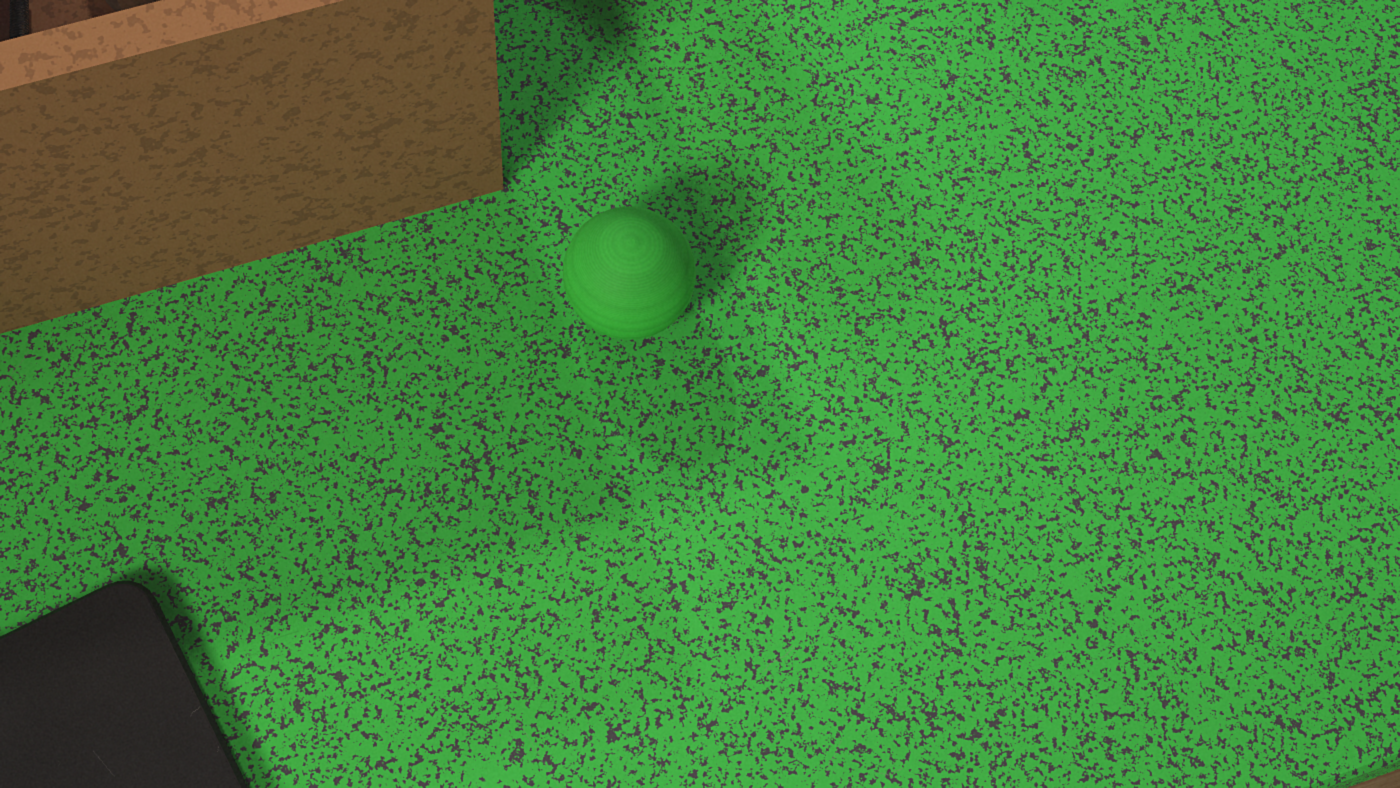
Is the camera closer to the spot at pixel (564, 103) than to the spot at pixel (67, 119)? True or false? False.
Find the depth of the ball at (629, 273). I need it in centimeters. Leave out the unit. 57.5
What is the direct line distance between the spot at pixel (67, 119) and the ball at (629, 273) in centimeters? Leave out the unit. 16.0
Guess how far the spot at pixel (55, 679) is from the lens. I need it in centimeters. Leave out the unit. 54.6
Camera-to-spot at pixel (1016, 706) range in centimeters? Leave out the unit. 56.9
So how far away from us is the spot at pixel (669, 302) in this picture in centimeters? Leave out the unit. 58.2
